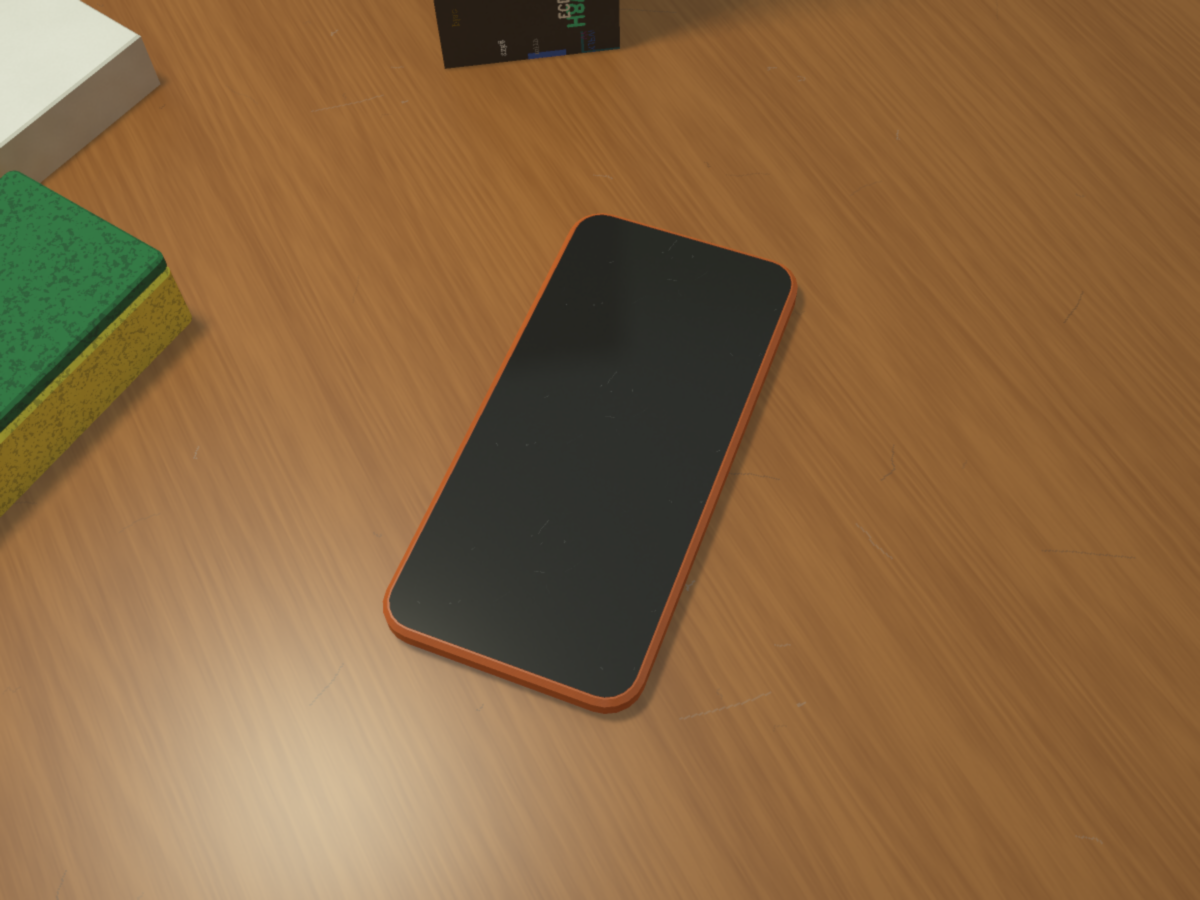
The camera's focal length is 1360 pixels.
distance between the surface at 129,734 and the phone at 594,464:
142 millimetres
distance camera to the surface at 74,148:
455 millimetres
the phone at 594,464 range from camera:
382 millimetres
farther from camera (the surface at 602,617 vs the surface at 672,239):
the surface at 672,239
depth to the surface at 129,734:
354 millimetres
the surface at 1129,179 depth (from camera):
440 millimetres
camera depth of the surface at 529,52:
471 millimetres
the surface at 513,580 z distance from camera:
364 millimetres
